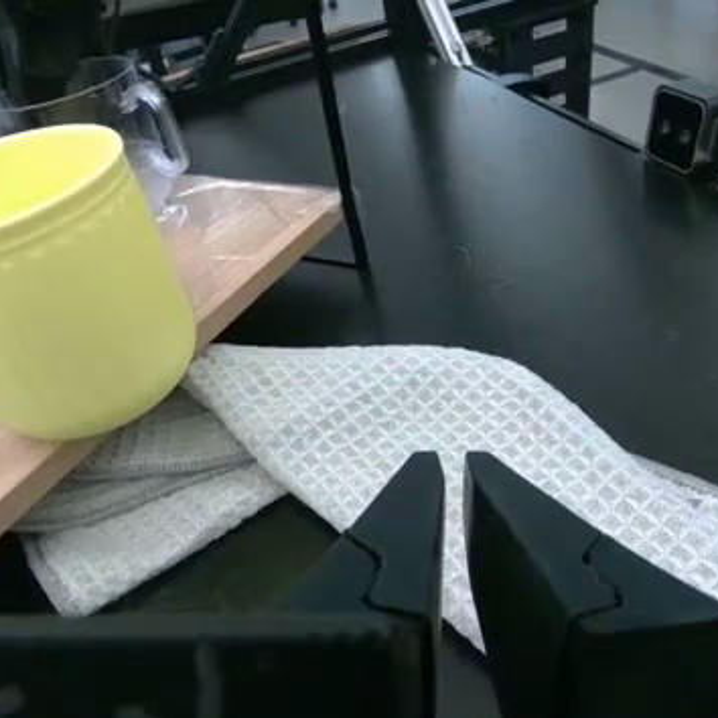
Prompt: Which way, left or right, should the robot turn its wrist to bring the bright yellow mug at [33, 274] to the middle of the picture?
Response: Left

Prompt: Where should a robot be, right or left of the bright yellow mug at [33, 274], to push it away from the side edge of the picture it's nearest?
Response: Left

